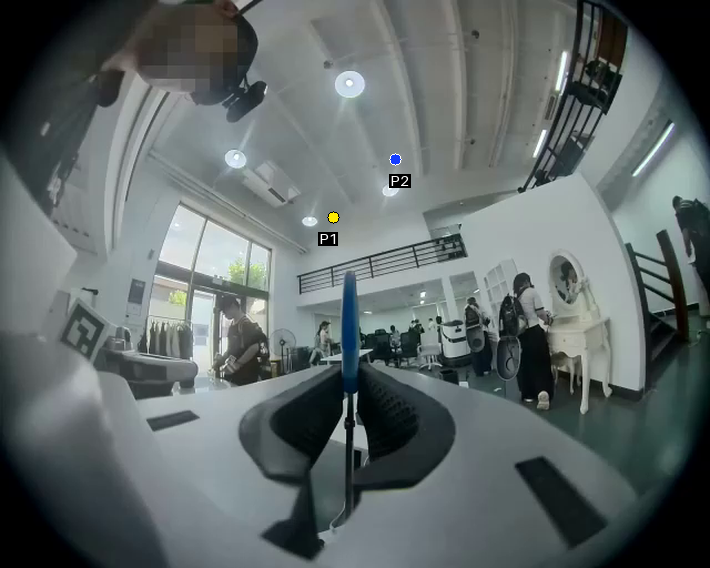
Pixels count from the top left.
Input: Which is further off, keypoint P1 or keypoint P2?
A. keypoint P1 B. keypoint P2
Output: A.
